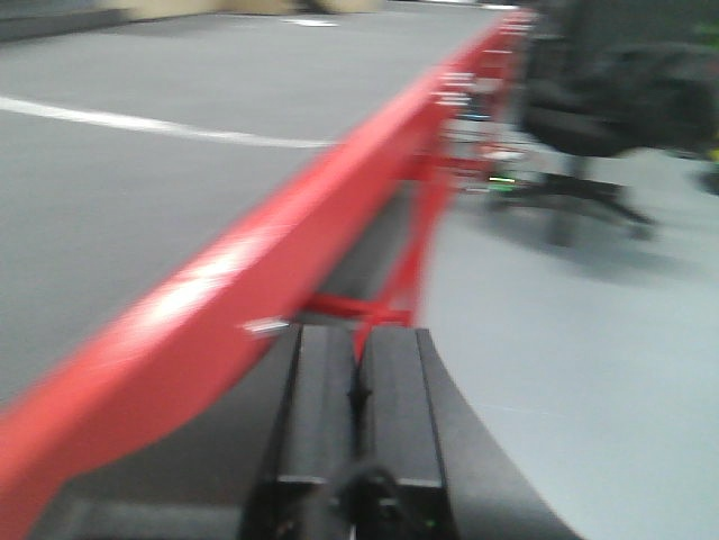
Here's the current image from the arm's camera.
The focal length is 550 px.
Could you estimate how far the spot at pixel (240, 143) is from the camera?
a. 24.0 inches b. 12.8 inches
a
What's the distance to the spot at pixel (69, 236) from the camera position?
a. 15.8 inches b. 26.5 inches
a
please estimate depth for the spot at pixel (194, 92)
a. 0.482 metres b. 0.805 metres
b
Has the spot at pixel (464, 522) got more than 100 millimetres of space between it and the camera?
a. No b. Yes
a
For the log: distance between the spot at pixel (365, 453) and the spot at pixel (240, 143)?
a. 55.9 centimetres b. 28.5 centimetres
a
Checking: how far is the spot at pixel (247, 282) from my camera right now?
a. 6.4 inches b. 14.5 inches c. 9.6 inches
b
